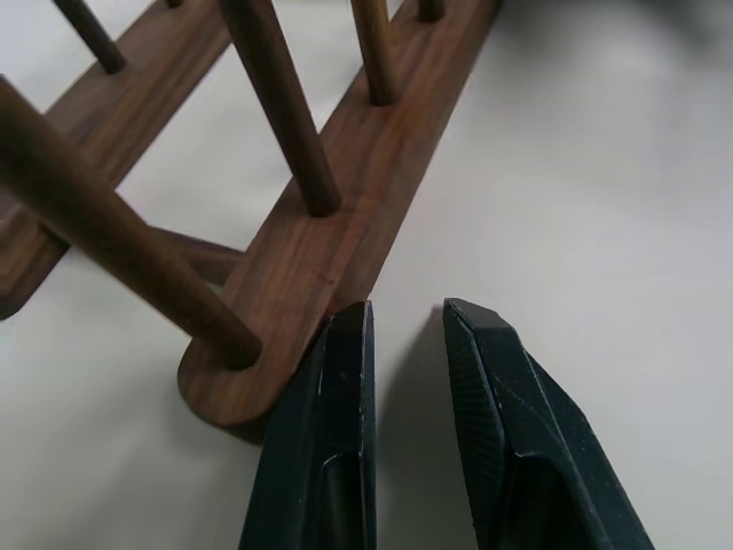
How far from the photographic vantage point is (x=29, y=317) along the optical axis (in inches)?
4.98

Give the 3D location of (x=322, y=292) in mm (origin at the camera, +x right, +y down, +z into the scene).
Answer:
(-9, 3, 89)

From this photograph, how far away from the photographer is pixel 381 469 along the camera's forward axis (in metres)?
0.085

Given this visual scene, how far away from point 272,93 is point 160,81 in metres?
0.112

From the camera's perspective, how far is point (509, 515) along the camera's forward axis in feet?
0.207

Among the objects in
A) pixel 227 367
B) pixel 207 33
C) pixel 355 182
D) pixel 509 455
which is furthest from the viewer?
pixel 207 33

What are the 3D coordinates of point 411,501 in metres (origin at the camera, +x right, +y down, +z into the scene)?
(0.008, 0.040, 0.081)

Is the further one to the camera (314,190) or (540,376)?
(314,190)

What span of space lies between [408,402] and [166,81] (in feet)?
0.468

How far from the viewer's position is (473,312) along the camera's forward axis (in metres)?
0.088

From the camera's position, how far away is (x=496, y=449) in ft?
0.203

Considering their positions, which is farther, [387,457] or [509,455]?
[387,457]

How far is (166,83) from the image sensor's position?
161 mm

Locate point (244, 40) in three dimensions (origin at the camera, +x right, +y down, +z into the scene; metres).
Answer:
(-0.018, -0.035, 0.066)

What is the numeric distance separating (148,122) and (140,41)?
0.136ft

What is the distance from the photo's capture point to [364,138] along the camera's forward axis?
0.111 metres

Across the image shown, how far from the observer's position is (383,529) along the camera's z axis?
0.258ft

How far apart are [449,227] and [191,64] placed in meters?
0.122

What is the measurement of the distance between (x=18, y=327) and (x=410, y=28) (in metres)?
0.139

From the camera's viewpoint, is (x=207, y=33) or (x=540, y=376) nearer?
(x=540, y=376)

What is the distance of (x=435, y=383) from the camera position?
9.3 centimetres

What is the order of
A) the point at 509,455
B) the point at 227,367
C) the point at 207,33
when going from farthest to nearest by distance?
the point at 207,33 > the point at 227,367 > the point at 509,455
